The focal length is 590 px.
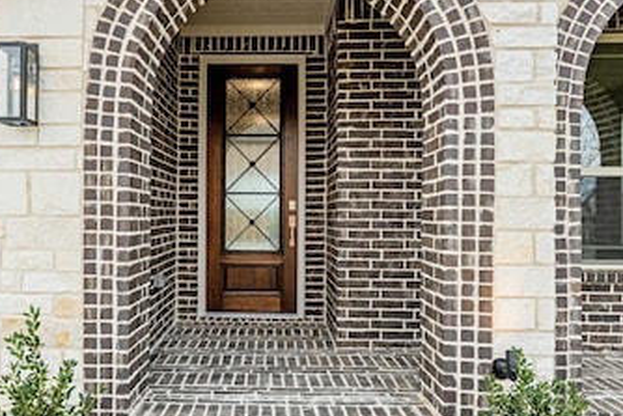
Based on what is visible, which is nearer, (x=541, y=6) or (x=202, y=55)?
(x=541, y=6)

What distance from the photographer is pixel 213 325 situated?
4662 mm

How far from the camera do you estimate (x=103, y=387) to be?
2.78 m

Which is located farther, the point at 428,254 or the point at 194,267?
the point at 194,267

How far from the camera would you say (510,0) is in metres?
2.95

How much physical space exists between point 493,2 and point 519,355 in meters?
1.64

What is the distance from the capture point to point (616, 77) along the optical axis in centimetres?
460

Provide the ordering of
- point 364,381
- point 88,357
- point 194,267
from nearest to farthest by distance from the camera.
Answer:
point 88,357, point 364,381, point 194,267

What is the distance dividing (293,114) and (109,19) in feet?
8.01

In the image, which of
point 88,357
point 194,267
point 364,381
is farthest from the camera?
point 194,267

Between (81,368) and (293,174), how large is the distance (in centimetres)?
273

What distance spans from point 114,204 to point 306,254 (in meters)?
2.42

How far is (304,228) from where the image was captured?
16.7 ft

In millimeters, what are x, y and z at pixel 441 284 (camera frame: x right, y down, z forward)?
(627, 380, 2992)

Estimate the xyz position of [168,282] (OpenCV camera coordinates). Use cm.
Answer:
(-113, 59, 456)

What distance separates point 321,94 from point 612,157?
7.43ft

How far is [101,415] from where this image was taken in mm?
2784

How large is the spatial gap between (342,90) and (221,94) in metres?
1.25

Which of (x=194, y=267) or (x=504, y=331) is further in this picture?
(x=194, y=267)

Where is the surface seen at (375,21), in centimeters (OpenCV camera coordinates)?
(44, -134, 434)

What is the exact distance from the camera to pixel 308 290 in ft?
16.5

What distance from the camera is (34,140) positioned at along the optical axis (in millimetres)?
2795

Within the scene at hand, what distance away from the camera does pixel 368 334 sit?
13.9 feet
